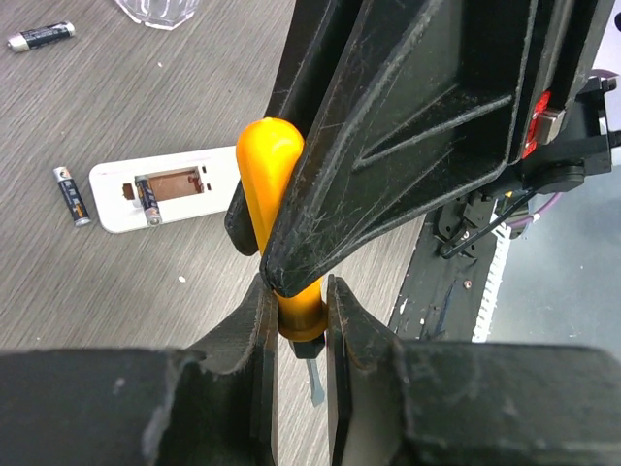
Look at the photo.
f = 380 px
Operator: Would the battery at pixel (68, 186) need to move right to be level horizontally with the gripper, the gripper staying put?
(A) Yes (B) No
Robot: (A)
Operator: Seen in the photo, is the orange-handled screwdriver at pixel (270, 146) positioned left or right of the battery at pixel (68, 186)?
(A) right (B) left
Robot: (A)
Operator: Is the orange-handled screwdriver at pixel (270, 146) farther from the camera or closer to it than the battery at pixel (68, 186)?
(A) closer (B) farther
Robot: (A)
